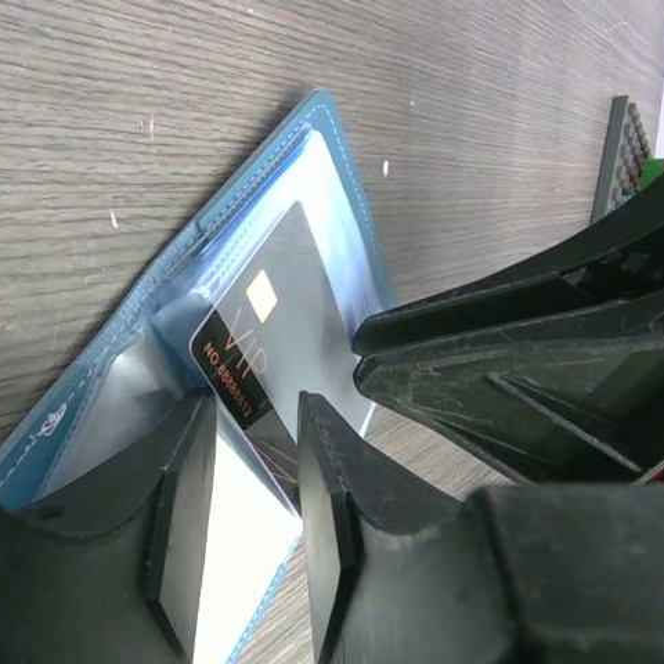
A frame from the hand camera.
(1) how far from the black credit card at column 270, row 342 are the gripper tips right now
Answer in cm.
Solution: 1.8
